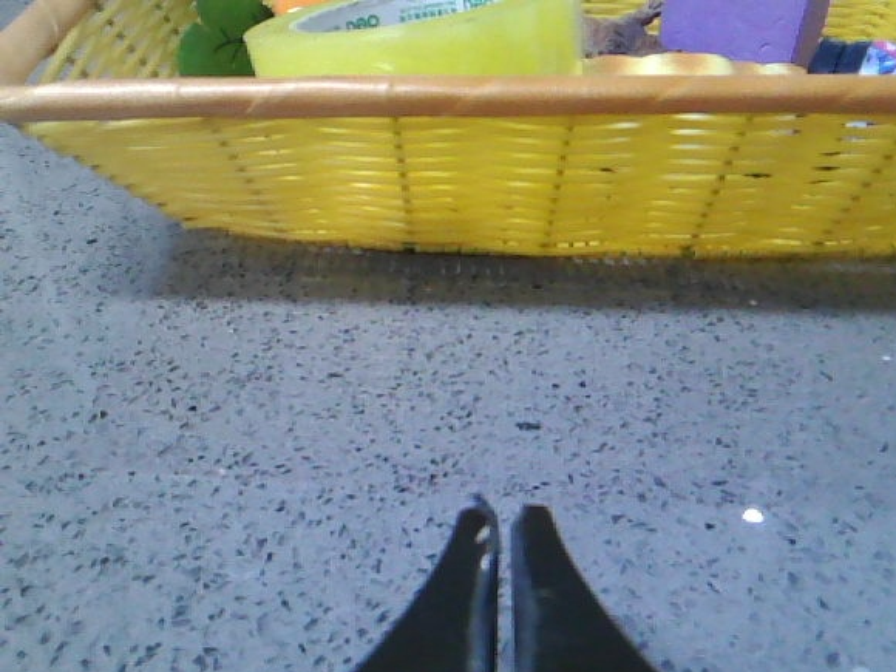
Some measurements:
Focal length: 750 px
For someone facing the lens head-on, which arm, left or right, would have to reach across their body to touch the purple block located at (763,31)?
right
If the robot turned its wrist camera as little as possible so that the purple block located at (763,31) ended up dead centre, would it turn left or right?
right
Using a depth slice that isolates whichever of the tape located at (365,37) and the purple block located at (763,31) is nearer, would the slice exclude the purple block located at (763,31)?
yes
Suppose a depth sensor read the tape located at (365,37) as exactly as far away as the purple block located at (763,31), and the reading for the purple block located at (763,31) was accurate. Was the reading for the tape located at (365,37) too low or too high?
too high
